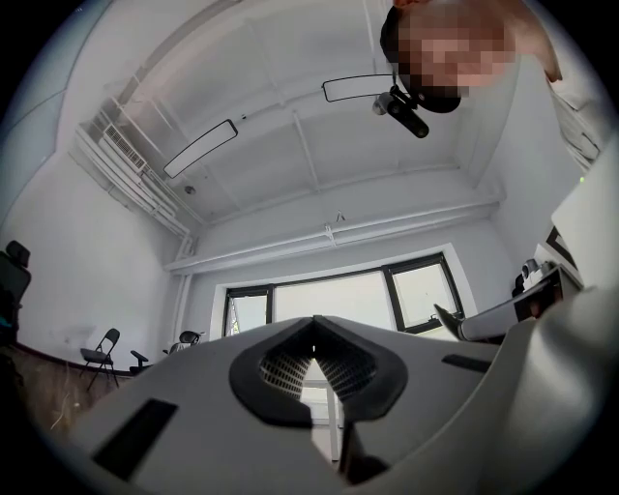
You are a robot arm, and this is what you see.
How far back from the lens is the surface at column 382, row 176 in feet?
7.0
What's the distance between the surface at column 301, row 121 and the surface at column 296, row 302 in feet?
8.0
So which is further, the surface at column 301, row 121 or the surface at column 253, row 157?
surface at column 253, row 157
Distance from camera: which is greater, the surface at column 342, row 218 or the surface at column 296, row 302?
surface at column 296, row 302
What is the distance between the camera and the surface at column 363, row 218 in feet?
4.5
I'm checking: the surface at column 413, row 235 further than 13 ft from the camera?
nope
